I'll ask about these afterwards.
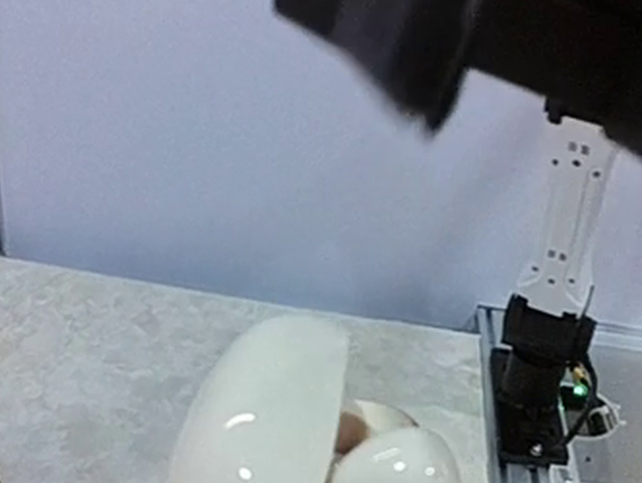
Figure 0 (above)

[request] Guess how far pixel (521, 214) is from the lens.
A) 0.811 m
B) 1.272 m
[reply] A) 0.811 m
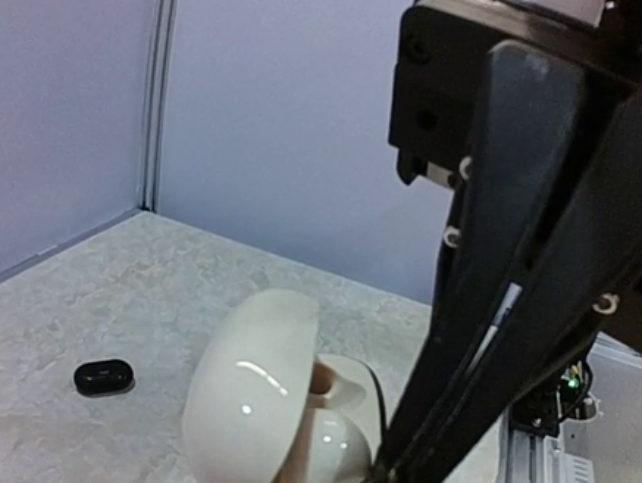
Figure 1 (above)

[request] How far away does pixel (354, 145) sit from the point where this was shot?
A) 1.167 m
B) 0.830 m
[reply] B) 0.830 m
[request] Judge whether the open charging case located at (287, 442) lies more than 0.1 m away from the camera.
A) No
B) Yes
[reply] A) No
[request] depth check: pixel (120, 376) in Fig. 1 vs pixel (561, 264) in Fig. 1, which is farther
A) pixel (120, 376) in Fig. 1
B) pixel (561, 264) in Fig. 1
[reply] A) pixel (120, 376) in Fig. 1
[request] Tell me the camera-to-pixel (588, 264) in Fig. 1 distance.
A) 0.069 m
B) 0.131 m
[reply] A) 0.069 m
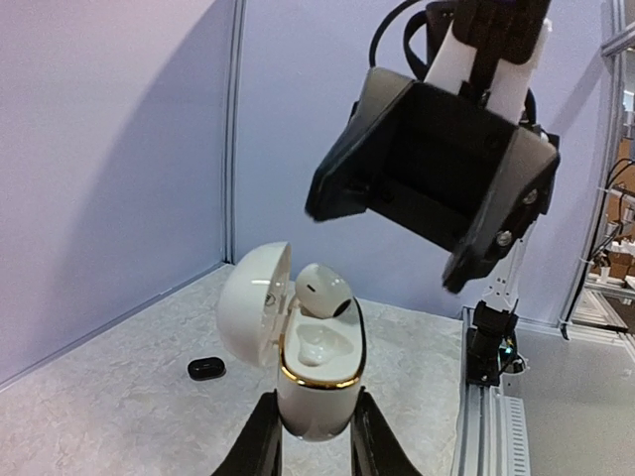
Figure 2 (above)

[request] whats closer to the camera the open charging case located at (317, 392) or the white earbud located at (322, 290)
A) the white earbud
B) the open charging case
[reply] B) the open charging case
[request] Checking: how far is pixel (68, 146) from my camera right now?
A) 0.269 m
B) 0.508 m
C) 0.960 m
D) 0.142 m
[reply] B) 0.508 m
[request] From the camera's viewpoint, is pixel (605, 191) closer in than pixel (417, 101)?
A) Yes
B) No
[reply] B) No
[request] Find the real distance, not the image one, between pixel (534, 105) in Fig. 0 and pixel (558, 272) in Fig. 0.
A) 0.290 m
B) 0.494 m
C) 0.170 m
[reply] A) 0.290 m
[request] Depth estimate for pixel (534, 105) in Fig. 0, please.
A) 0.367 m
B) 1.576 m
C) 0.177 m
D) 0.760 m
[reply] D) 0.760 m
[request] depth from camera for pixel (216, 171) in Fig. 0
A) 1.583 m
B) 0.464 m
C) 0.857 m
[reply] C) 0.857 m
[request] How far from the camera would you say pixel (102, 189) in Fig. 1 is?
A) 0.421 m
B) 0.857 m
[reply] B) 0.857 m
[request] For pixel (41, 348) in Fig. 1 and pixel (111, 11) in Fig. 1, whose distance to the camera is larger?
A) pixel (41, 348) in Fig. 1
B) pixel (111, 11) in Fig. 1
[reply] B) pixel (111, 11) in Fig. 1
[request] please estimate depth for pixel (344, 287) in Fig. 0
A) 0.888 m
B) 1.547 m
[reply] A) 0.888 m
